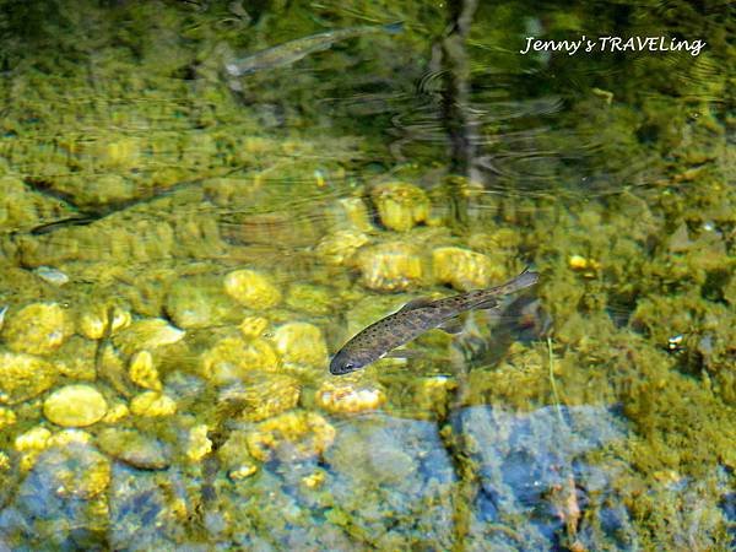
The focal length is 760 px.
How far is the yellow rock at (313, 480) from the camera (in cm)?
405.9
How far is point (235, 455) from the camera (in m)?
4.164
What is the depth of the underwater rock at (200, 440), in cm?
421.1
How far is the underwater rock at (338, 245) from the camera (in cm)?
527.3
